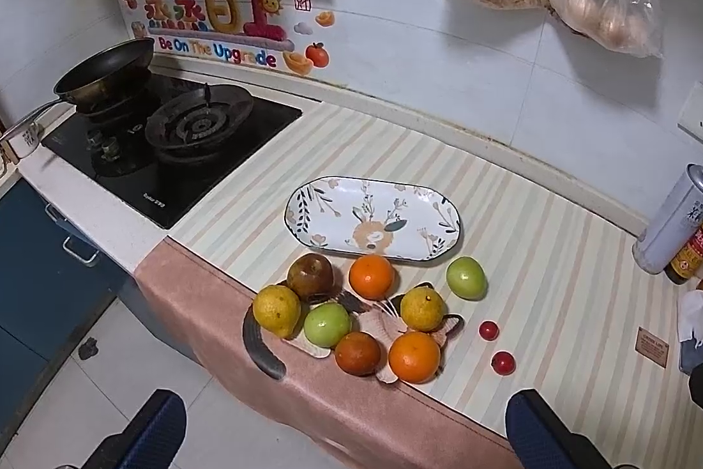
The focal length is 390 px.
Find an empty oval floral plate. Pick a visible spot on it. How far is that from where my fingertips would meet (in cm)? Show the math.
Where the fingertips would meet: pixel (343, 380), depth: about 13.1 cm
Empty oval floral plate: pixel (373, 221), depth: about 62.6 cm
Ahead = object depth - fingertip depth = 62.6 - 13.1 = 49.5 cm
Right of the fingertips: about 4.8 cm
Down from the fingertips: about -12.6 cm
Straight-line distance = sqrt(ahead^2 + right^2 + down^2) = sqrt(49.5^2 + 4.8^2 + (-12.6)^2) = 51.3 cm
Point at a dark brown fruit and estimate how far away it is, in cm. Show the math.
Location: (311, 275)
Edges: (295, 260), (330, 295)
Apparent size = sqrt((330 - 295)^2 + (295 - 260)^2) = 49 px
Physical size: about 6.7 cm
Distance from the camera = focal length * physical size / apparent size = 390 * 6.7 / 49 = 53.3 cm
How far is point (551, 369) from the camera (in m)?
0.484
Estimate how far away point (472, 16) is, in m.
0.516
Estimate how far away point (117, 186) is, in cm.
71.0
